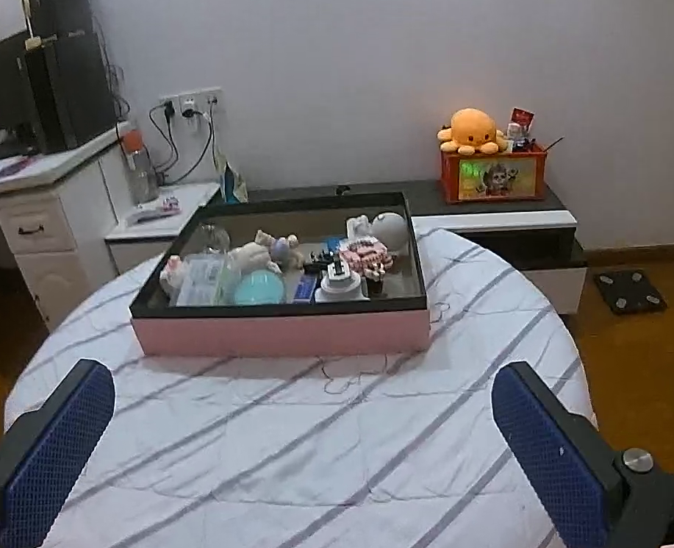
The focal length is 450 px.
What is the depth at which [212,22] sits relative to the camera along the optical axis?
1.287 metres

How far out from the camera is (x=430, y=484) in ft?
0.929

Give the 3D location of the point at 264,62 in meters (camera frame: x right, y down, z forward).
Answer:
(-0.229, -0.689, 1.360)

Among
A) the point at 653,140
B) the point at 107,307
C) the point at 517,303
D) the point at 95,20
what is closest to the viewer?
the point at 517,303

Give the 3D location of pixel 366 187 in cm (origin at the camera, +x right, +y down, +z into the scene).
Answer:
(10.0, -28.7, 150.7)

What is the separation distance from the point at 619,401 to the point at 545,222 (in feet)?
1.873

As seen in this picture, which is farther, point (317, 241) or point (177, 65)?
point (177, 65)

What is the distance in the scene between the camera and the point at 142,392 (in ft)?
1.238

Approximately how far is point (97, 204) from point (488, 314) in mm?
1272

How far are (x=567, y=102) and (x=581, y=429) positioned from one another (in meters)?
1.596

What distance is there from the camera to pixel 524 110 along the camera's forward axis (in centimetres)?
136.7

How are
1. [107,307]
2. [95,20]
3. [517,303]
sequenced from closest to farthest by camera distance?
[517,303] → [107,307] → [95,20]

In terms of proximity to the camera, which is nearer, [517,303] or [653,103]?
[517,303]

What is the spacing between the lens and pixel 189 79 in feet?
4.586

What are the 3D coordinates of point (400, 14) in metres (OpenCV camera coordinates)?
(0.213, -0.806, 1.249)

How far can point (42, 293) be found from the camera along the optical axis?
1.277 metres

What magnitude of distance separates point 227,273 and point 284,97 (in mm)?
1133

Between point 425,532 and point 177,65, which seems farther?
point 177,65

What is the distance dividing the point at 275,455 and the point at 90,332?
277mm

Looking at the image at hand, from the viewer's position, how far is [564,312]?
1.340 m

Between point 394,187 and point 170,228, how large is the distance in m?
0.740

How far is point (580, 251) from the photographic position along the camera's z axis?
127.0 centimetres

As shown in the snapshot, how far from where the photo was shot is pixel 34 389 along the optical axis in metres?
0.374
